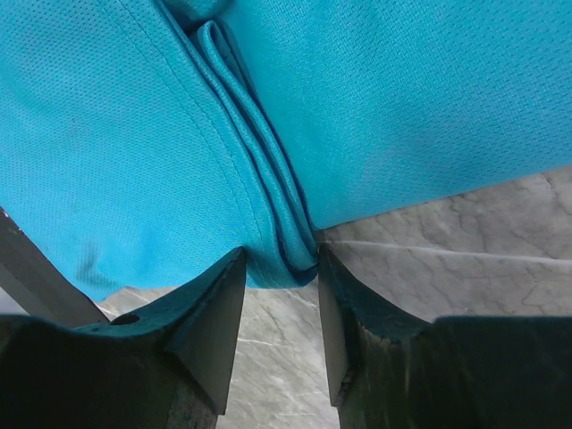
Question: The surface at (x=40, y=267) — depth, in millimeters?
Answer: 273

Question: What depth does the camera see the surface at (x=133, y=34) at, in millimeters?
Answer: 107

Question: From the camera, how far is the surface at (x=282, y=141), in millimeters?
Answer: 119

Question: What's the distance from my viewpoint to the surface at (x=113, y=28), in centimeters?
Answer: 10.8

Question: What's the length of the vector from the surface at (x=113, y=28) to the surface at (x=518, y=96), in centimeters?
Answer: 11.6

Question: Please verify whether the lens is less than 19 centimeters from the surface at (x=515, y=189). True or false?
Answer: true

